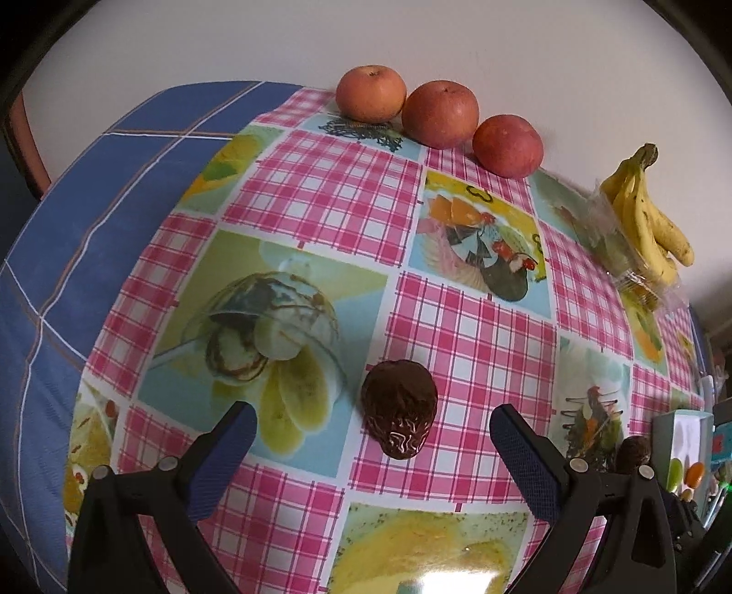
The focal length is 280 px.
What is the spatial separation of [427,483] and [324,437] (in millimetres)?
58

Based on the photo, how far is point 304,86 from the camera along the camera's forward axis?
264 mm

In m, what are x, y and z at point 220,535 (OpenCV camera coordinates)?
(-0.073, 0.104, 0.092)

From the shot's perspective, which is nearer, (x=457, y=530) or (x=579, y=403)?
(x=457, y=530)

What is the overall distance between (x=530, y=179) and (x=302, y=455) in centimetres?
35.4

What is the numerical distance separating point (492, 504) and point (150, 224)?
0.288m

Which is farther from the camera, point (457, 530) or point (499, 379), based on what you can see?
point (499, 379)

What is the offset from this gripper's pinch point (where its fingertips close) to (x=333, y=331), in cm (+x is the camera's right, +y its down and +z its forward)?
(-1.9, -2.9, 1.5)

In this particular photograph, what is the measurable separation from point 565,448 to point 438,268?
153mm

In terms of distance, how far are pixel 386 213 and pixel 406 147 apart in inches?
4.15

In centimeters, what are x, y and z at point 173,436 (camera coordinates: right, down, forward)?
(-9.8, 5.7, 10.7)

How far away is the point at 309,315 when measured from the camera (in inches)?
5.76

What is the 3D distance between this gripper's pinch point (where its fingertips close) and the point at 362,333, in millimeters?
33

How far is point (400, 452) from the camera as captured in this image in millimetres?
112

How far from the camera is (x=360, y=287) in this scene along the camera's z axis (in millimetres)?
157

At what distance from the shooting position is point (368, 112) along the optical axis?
0.218 meters

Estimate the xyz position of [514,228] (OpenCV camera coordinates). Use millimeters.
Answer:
(121, -78, 205)

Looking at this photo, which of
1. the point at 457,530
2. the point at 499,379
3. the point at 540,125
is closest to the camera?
the point at 457,530

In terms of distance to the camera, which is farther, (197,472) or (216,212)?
(216,212)

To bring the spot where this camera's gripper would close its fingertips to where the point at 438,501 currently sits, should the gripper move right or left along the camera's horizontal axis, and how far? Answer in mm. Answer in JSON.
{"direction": "right", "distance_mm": 36}

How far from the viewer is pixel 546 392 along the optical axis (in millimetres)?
155

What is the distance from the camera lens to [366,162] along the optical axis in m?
0.201

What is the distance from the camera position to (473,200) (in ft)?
0.679

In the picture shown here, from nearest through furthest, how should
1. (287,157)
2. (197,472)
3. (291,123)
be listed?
(197,472), (287,157), (291,123)

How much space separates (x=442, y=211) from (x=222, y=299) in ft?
0.526

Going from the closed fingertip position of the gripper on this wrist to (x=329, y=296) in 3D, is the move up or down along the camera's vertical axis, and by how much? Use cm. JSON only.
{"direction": "up", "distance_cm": 4.8}

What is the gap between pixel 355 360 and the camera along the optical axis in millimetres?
142
